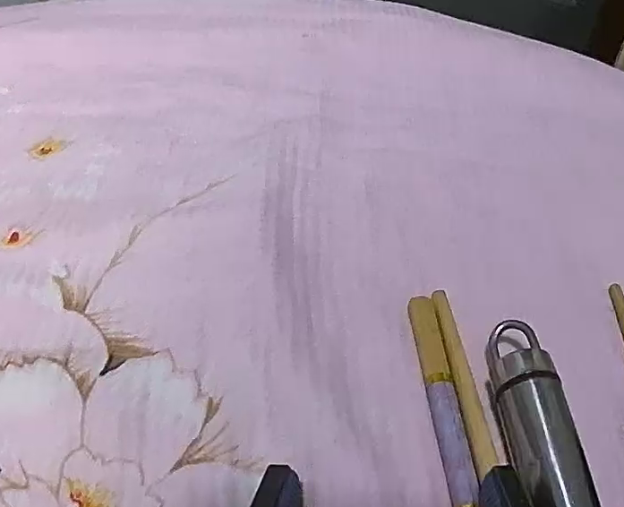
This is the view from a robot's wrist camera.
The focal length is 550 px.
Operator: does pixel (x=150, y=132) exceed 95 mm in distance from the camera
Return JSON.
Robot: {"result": true}
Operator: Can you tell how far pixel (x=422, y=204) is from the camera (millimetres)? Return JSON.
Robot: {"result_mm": 192}
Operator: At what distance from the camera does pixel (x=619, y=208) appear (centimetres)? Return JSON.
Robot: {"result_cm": 20.7}
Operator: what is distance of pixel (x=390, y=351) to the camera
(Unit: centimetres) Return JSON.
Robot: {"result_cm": 14.8}
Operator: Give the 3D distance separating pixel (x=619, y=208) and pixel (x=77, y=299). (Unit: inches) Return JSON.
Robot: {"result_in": 8.2}
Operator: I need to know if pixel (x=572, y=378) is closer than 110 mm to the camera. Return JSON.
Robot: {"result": false}
